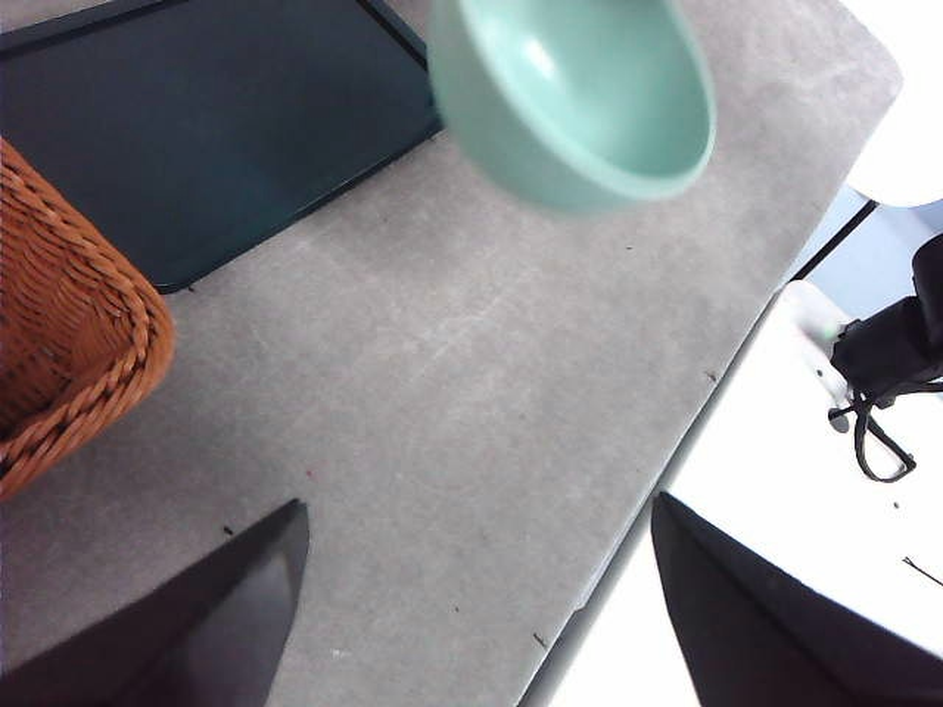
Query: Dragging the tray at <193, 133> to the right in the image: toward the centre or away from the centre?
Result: Toward the centre
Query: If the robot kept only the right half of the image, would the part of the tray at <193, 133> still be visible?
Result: No
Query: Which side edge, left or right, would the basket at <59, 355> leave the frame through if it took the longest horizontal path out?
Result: Right
